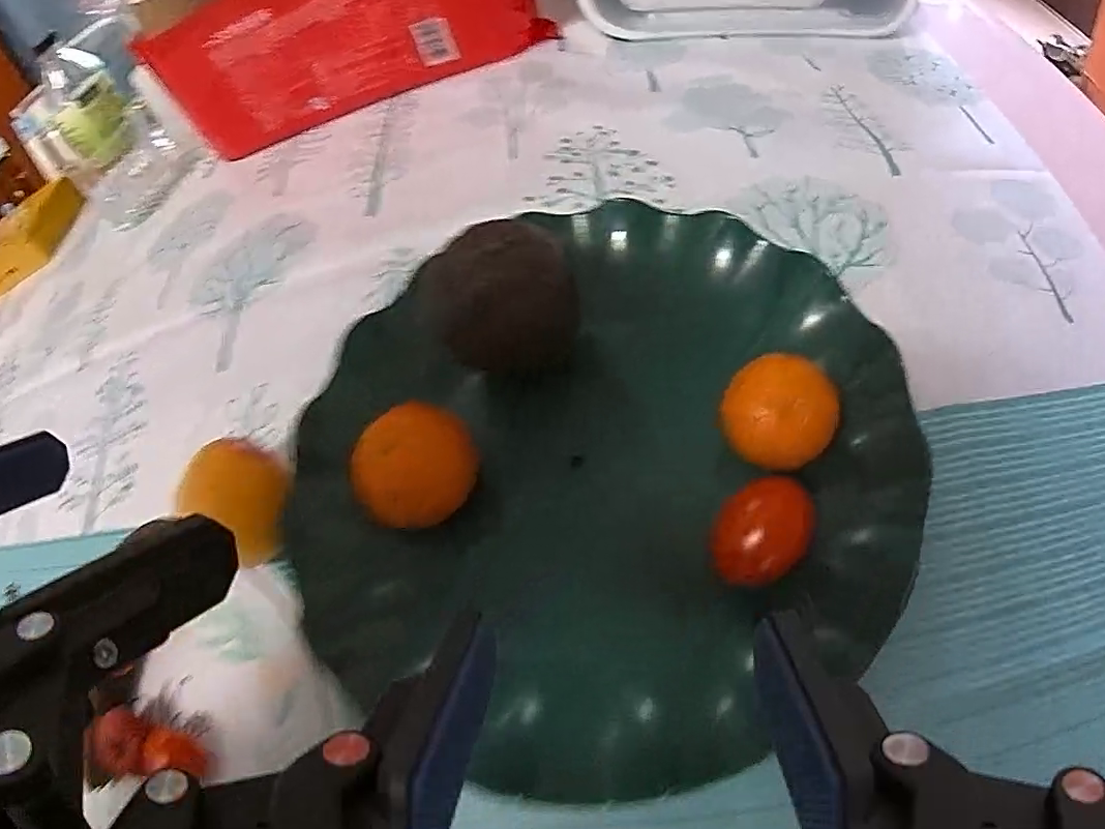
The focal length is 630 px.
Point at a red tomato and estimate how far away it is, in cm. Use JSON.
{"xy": [762, 532], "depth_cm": 19.1}
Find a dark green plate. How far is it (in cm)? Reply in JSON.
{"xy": [623, 686], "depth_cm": 19.8}
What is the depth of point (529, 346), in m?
0.23
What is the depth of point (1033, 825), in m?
0.06
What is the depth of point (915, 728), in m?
0.18
